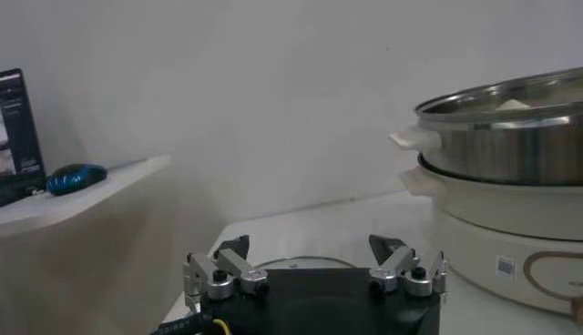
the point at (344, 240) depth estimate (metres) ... 0.55
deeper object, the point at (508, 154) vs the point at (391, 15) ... point at (391, 15)
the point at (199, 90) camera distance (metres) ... 0.70
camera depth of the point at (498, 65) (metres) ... 0.63
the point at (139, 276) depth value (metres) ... 0.84
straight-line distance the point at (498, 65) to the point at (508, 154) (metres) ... 0.47
